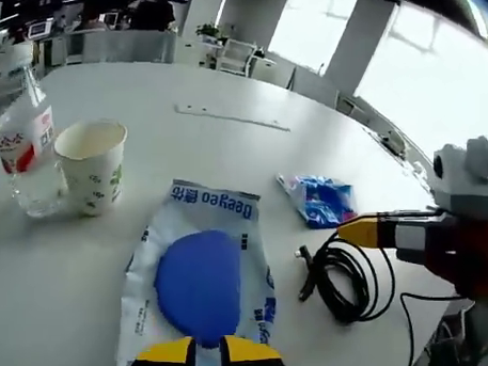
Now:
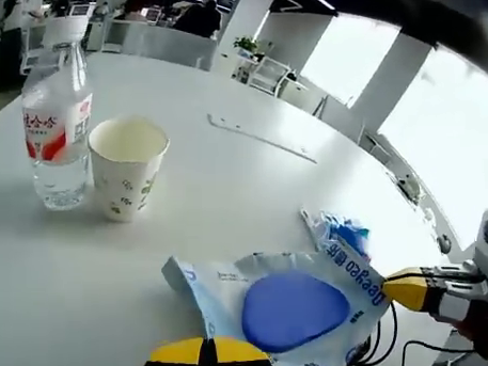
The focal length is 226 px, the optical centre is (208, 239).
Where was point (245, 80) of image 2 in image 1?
[213, 66]
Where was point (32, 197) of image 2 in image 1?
[17, 211]
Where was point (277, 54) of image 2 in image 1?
[241, 35]
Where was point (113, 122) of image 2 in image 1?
[75, 126]
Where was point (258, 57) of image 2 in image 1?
[223, 40]
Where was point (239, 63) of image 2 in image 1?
[206, 50]
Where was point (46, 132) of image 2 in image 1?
[15, 148]
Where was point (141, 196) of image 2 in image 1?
[111, 188]
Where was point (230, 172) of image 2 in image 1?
[199, 153]
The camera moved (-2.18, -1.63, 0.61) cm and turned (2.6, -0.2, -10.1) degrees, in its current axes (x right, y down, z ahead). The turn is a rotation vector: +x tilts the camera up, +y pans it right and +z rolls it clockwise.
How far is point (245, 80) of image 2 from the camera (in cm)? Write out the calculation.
Match in image 1: (213, 66)
Lens distortion: too large to triangulate
Estimated depth ≈ 261.6 cm
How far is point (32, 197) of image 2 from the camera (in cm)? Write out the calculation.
Match in image 1: (17, 211)
Lens distortion: too large to triangulate
Estimated depth ≈ 18.2 cm
